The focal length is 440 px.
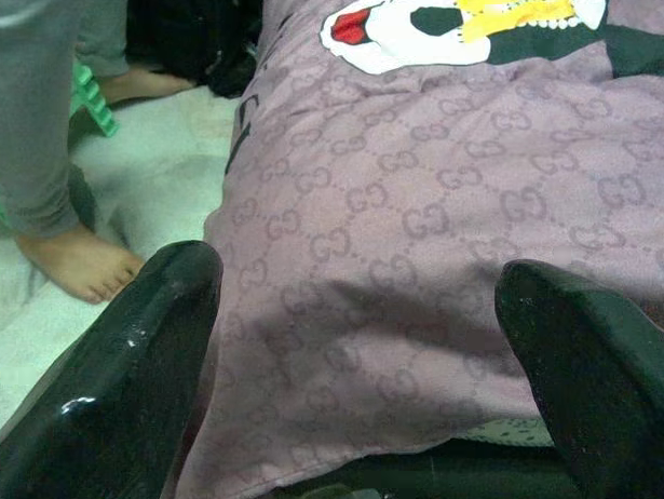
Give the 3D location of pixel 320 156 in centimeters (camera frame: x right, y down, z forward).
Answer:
(-0.6, -4.2, 19.5)

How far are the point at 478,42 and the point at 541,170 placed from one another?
0.116 metres

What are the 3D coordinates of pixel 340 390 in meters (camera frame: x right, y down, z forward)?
(0.003, 0.057, 0.179)

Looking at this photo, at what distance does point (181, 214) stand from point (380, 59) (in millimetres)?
615

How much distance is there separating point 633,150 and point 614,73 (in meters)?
0.087

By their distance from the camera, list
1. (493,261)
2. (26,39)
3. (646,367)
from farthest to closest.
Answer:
(26,39)
(493,261)
(646,367)

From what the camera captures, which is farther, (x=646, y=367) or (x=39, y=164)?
(x=39, y=164)

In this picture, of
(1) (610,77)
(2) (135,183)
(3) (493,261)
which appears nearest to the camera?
(3) (493,261)

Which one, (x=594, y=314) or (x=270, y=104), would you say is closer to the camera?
(x=594, y=314)

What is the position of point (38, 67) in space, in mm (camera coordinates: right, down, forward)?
(-305, -189, 452)

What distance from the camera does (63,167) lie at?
0.611 meters

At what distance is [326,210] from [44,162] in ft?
1.784

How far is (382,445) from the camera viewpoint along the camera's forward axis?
7.86 inches

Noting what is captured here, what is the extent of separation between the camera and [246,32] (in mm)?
958

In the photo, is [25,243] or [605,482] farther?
[25,243]

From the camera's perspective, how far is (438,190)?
0.165 meters

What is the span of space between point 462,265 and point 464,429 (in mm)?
76

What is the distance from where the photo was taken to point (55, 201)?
2.078 ft

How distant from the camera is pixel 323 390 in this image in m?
0.182

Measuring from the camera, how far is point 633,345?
6.3 cm

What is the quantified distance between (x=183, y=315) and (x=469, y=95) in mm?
182

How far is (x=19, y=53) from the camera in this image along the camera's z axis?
43.2 centimetres

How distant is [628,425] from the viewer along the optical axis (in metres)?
0.061
